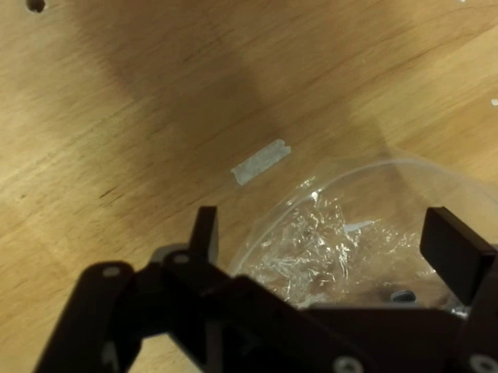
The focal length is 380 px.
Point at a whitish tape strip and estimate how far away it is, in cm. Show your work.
Location: (257, 163)
Edge pixels: (236, 178), (285, 145)
Span in pixels = √((285 − 236)² + (178 − 145)²) = 59 px
Actual span ≈ 3.9 cm
Distance = focal length × actual span ÷ span in pixels = 380 × 3.9 ÷ 59 = 25.1 cm
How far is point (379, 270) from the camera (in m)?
0.28
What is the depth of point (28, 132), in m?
0.22
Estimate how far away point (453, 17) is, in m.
0.25
